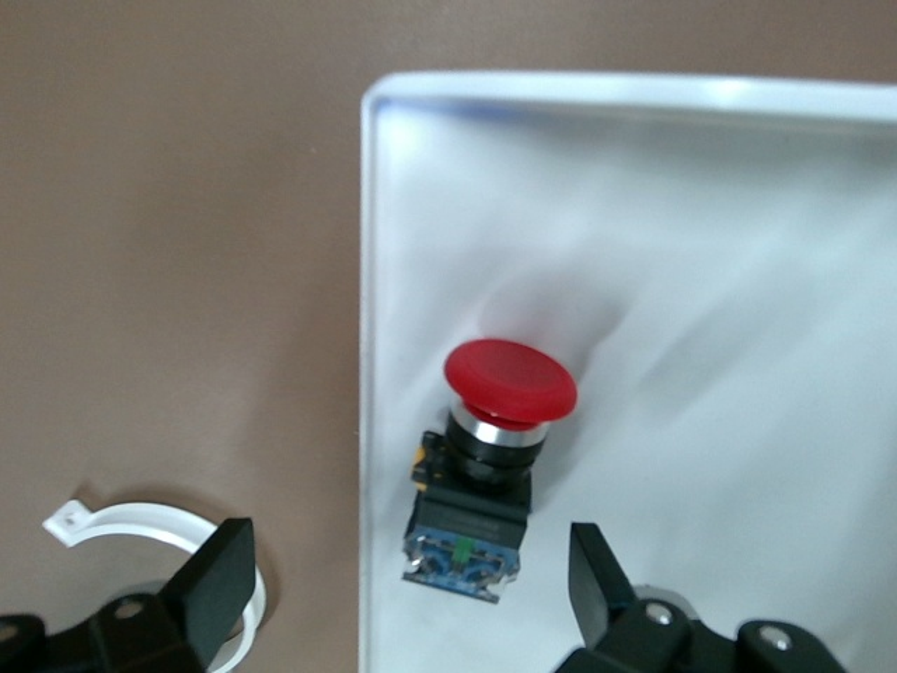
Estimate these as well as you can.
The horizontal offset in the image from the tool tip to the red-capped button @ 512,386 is 28 mm to the right.
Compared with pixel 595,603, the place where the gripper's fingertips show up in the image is higher.
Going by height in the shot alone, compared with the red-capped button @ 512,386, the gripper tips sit lower.
